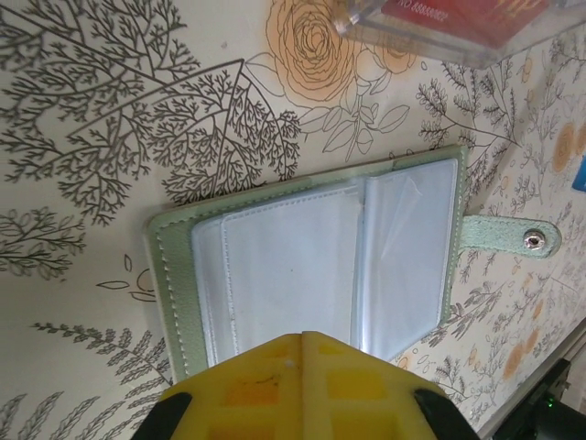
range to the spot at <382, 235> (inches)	5.9
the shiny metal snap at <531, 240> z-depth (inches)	7.1
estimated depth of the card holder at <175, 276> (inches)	4.1
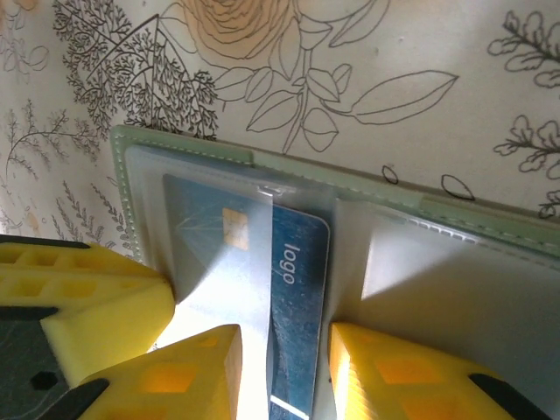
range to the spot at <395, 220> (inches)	2.8
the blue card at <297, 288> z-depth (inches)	3.6
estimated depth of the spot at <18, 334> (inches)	3.3
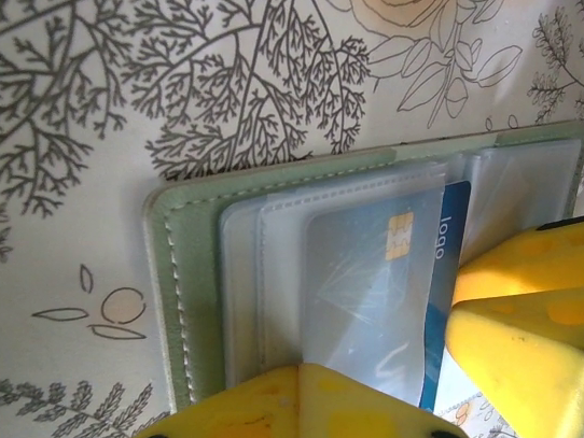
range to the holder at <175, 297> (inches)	3.0
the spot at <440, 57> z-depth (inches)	3.9
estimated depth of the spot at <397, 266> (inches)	4.1
